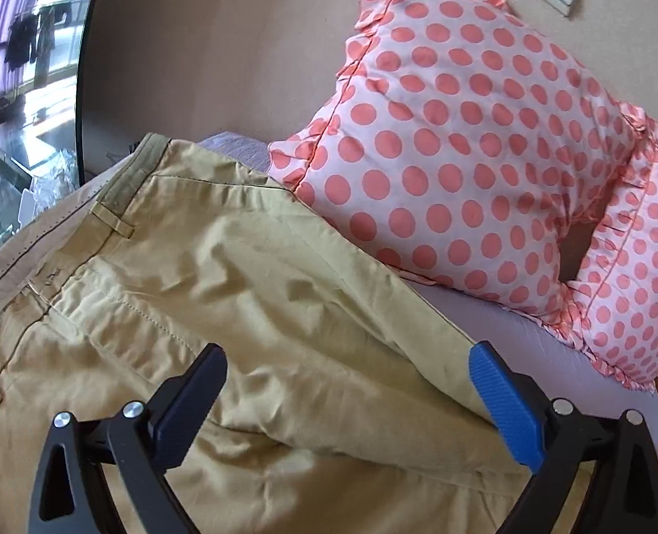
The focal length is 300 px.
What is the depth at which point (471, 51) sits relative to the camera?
0.24 meters

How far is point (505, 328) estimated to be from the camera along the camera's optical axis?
0.31 metres

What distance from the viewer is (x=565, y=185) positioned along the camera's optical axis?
0.29 meters

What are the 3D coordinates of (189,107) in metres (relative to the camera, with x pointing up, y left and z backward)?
(0.302, 0.272, -0.464)

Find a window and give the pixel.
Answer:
(62, 38)

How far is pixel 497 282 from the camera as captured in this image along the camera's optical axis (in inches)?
11.78

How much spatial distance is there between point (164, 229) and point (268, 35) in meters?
0.36

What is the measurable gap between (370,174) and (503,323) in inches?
9.31

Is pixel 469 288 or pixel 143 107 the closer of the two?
pixel 469 288

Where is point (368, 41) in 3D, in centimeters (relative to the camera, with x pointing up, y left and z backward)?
(29.2, -4.5, -30.1)

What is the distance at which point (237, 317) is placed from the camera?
0.20 metres

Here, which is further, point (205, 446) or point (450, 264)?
point (450, 264)

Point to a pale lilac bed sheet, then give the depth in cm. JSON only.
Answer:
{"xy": [520, 334], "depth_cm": 30.8}

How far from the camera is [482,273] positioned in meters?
0.30

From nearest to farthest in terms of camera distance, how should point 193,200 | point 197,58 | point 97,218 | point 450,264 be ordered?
point 97,218 < point 193,200 < point 450,264 < point 197,58

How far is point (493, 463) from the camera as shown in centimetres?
15.7

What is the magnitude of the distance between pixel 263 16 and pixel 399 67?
26.8 cm

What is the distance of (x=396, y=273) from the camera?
0.30 meters

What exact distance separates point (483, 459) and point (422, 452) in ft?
0.18
